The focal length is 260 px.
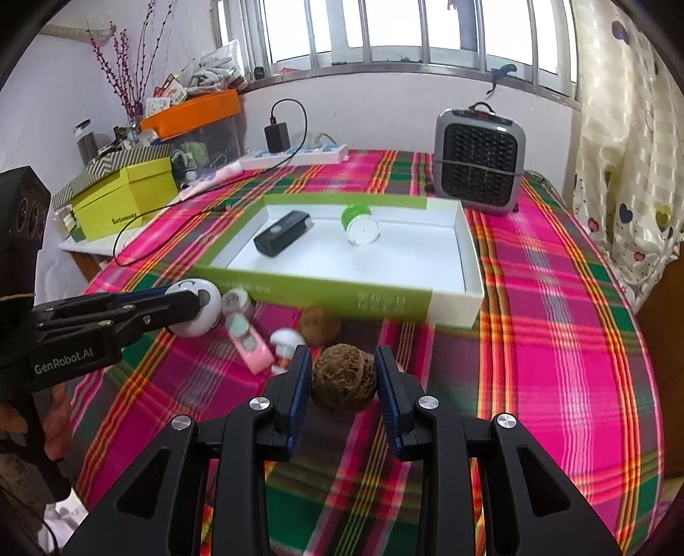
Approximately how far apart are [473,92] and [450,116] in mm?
354

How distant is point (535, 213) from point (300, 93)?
60.8 centimetres

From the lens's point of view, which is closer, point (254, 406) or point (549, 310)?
point (254, 406)

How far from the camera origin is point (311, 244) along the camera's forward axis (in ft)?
0.909

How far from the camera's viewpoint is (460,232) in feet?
0.812

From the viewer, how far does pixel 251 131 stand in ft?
2.133

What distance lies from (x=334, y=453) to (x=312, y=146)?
1.792 feet

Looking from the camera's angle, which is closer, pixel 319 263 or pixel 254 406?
pixel 254 406

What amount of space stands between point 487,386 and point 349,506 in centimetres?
11.4

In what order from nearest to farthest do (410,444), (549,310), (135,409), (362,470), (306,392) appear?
(410,444), (306,392), (362,470), (135,409), (549,310)

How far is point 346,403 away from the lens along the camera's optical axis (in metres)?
0.101

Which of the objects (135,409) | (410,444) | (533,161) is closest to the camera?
(410,444)

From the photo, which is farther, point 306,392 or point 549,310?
point 549,310

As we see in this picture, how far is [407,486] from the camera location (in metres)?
0.110

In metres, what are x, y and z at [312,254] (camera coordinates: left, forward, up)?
(0.028, 0.266, 0.033)

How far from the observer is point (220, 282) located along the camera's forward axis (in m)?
0.217

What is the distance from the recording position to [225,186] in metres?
0.473

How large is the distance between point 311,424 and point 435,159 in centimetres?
31.9

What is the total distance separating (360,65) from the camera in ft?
1.527

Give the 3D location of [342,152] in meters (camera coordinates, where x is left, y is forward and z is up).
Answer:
(-0.004, 0.488, 0.275)

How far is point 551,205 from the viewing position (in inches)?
12.91

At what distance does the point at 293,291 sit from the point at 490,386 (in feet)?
0.522

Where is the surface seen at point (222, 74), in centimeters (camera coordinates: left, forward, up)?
(29.2, 44.3, 52.5)
